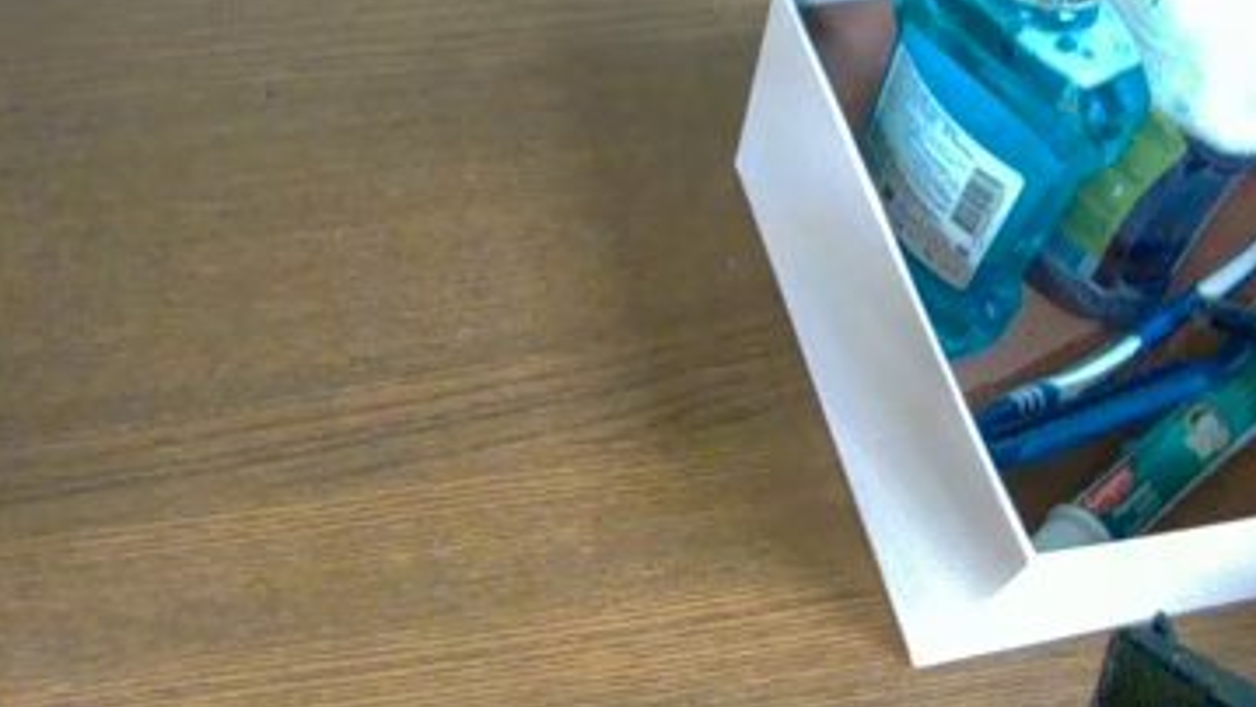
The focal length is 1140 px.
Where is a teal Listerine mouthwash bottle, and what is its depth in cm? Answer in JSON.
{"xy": [1016, 99], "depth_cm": 28.6}
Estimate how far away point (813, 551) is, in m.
0.346
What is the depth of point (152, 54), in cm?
45.5
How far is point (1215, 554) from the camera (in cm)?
27.3
